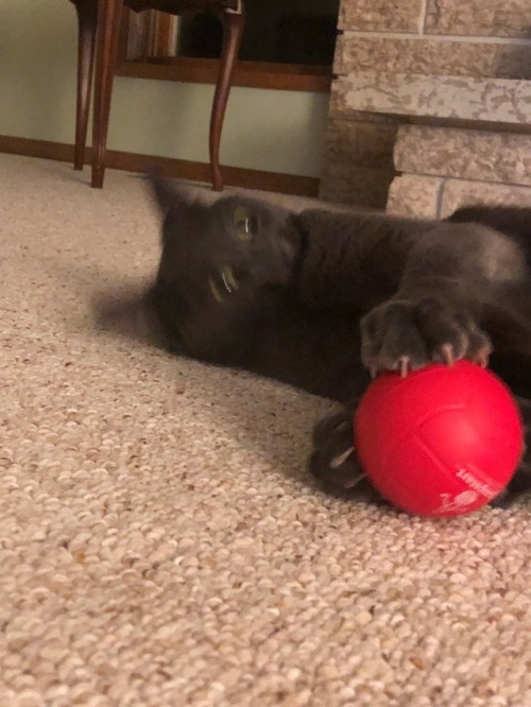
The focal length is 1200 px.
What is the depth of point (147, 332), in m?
0.665
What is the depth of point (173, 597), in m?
0.426
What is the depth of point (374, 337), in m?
0.490
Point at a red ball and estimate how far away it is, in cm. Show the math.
Location: (440, 437)
Edges: (355, 440), (523, 435)
Size in pixels = √((523 - 355)² + (440 - 435)²) = 168 px
Physical size ≈ 6.5 cm
Depth = focal length · physical size / size in pixels = 1200 · 6.5 / 168 = 46.4 cm
